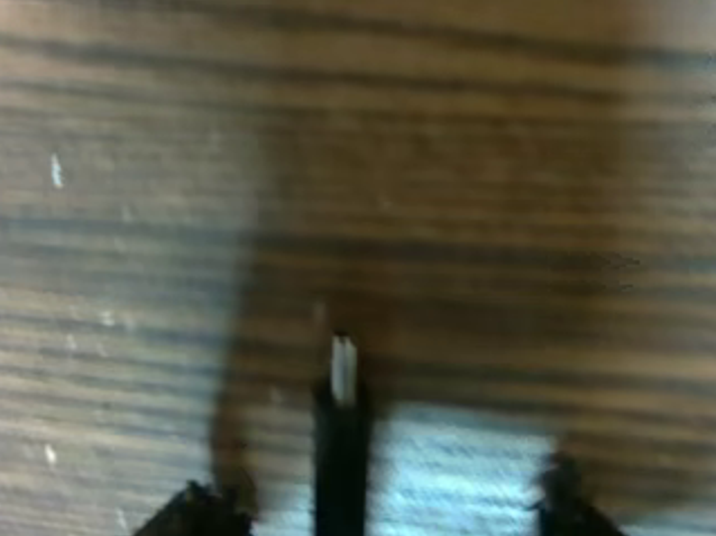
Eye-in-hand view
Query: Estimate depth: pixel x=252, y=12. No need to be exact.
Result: It's about 3 in away.
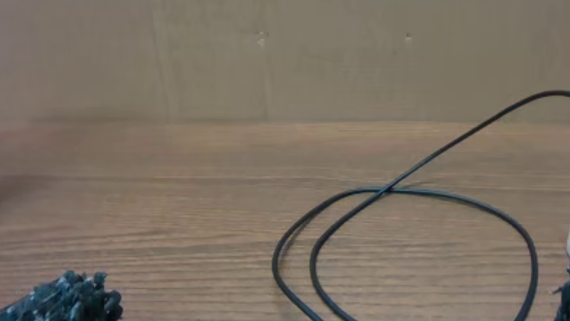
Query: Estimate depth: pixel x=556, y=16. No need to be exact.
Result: It's about 20 in away.
